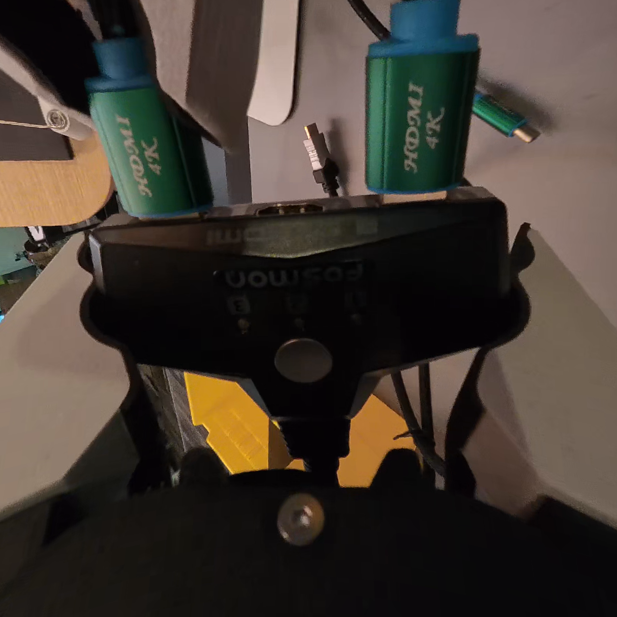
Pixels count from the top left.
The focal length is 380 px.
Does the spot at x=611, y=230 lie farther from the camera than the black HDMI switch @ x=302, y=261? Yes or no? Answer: Yes
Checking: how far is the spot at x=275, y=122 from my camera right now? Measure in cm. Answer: It's roughly 32.7 centimetres from the lens.
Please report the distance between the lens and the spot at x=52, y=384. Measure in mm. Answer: Estimated at 73 millimetres.
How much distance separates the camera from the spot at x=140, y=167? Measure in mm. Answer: 71 millimetres or so.
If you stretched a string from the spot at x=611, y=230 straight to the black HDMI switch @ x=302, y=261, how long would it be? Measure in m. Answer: Best guess: 0.199 metres.
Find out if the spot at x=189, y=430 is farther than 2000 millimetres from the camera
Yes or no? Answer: Yes
